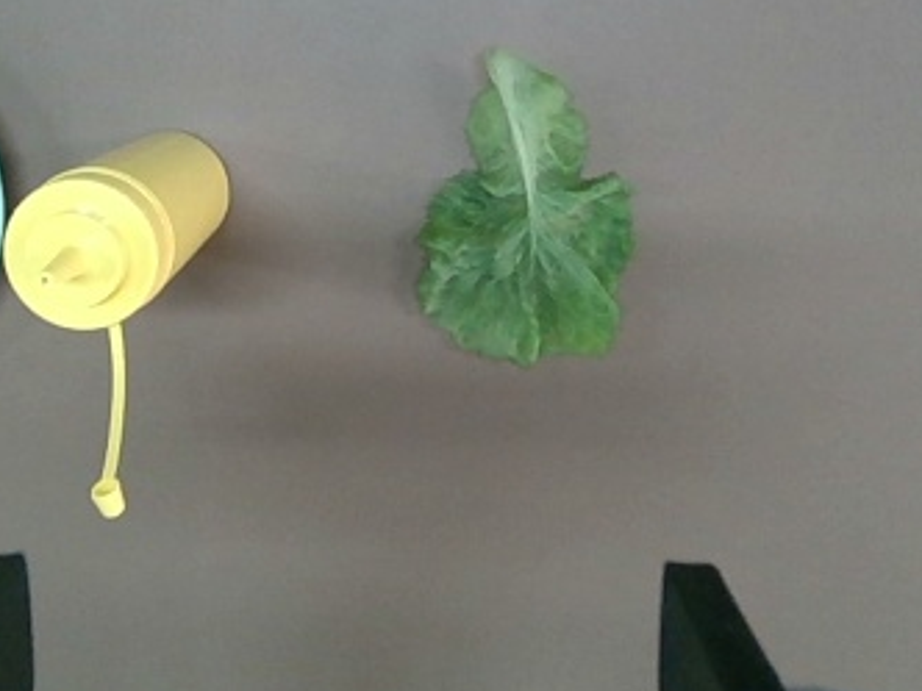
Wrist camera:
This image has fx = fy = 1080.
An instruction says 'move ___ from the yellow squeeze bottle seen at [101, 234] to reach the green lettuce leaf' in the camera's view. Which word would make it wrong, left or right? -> Left.
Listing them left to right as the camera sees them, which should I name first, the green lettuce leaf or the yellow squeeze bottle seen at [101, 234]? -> The yellow squeeze bottle.
